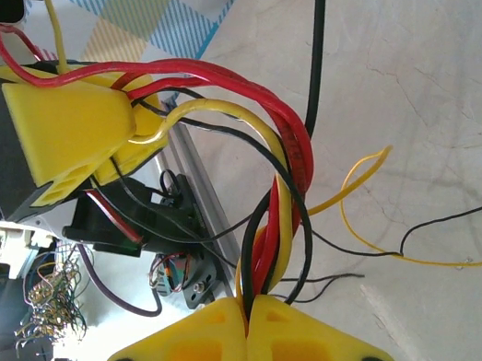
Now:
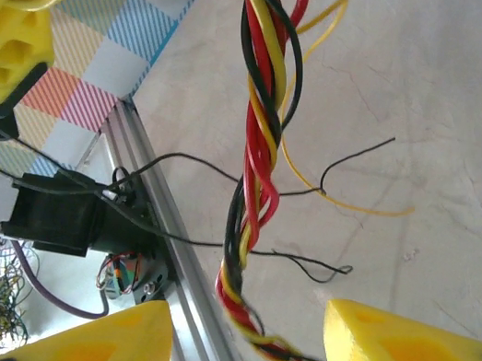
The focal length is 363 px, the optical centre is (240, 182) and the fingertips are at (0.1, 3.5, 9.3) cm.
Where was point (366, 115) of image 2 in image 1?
[414, 119]
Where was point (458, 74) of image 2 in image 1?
out of view
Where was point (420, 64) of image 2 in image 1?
[472, 66]
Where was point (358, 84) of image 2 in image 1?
[405, 87]
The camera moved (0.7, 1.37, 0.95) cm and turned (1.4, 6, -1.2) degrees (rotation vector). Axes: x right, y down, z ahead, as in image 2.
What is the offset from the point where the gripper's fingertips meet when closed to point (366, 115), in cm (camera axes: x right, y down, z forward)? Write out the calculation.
Same point in image 1: (414, 119)
Lens distortion: small
Without the rotation = (414, 119) rotated by (-1.4, -6, 1.2) degrees = (370, 134)
Parallax in y = 134 - 115 = 19 px
Pixels from centre = 134 - 182 = -48 px
Depth = (focal length · move down - pixels from centre · move ahead) / parallax = (363 · 1.37 - (-48) · 0.95) / 19 = (497.31 - (-45.6)) / 19 = 542.91 / 19 = 28.6 cm
Right of the camera = (x - centre x) · depth / focal length = (366 - 240) · 28.6 / 363 = 9.9 cm
Down from the camera = (y - centre y) · depth / focal length = (115 - 182) · 28.6 / 363 = -5.3 cm
From the fingertips = (right, down, depth) - fingertips = (9.9, -5.3, 28.6) - (0.1, 3.5, 9.3) = (9.8, -8.8, 19.3) cm
Between the fingers? no
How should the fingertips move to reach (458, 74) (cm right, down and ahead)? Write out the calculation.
Same point in image 1: out of view, so can't triangulate
Depth by eye ≈ 24.5 cm
Right of the camera ≈ 14.9 cm
Down from the camera ≈ -7.4 cm
From the fingertips = (right, down, depth) - fingertips = (14.9, -7.4, 24.5) - (0.1, 3.5, 9.3) = (14.8, -10.9, 15.2) cm
Between the fingers? no
